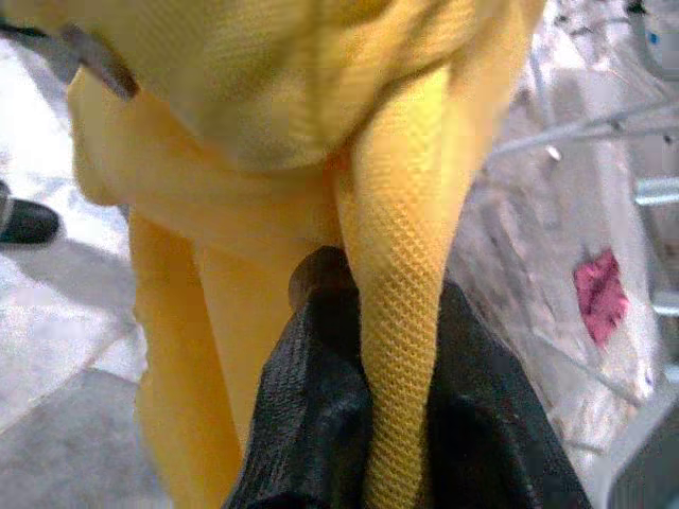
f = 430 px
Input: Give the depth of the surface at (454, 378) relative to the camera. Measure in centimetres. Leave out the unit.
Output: 5.7
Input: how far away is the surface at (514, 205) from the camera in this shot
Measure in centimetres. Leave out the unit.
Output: 117.5
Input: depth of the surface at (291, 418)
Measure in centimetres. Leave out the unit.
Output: 5.3
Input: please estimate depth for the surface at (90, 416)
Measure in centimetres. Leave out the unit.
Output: 72.7
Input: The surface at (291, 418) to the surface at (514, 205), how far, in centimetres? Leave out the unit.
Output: 122.9
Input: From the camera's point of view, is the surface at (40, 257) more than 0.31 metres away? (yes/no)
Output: Yes
